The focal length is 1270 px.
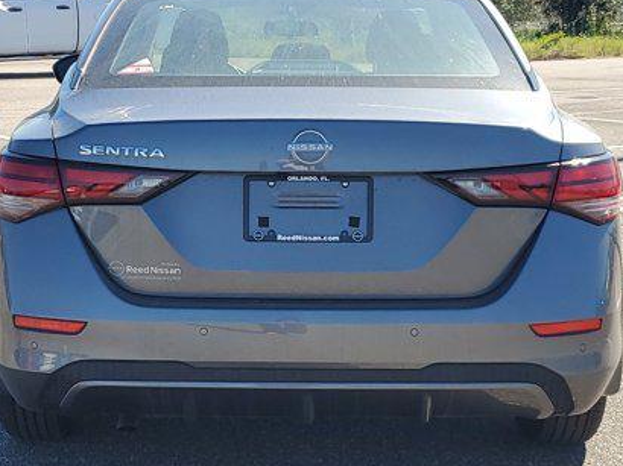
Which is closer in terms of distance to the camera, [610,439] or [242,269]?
[242,269]

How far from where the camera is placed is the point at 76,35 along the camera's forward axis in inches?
930

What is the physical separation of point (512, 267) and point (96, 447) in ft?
5.41

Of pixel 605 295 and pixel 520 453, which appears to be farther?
pixel 520 453

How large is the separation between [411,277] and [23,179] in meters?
1.14

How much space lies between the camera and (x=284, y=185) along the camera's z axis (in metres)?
3.49

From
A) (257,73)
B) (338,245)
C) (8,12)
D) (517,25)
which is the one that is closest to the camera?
(338,245)

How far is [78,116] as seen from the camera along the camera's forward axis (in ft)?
12.1

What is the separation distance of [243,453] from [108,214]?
3.83 ft

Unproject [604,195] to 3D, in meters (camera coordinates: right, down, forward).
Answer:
(0.84, -0.11, 3.68)

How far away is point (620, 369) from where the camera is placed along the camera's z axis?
388 centimetres

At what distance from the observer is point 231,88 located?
3.83 meters

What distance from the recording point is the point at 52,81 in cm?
2285

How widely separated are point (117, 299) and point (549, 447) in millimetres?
1680

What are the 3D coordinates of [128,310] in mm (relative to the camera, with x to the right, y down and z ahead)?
(-507, 215, 3511)

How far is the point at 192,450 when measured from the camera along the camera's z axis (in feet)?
14.2

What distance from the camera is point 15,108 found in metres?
16.9

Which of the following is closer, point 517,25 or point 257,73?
point 257,73

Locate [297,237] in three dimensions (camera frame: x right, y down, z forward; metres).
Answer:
(-0.04, 0.01, 3.50)

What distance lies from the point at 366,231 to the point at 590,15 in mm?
37293

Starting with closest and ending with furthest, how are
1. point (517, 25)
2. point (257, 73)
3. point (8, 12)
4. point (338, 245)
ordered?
point (338, 245), point (257, 73), point (8, 12), point (517, 25)

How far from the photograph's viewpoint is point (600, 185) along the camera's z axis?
368cm

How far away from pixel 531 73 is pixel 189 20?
47.6 inches
